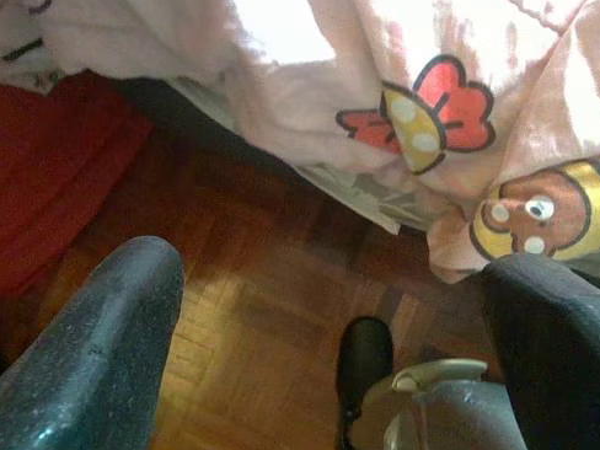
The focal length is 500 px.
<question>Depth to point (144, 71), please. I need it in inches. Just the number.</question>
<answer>13</answer>
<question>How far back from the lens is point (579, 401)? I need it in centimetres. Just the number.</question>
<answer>7</answer>
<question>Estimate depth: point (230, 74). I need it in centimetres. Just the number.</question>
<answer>29</answer>
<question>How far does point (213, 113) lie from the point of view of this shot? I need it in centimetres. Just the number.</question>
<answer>40</answer>
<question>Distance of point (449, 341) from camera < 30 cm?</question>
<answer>No</answer>
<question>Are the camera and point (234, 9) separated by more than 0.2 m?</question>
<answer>Yes</answer>
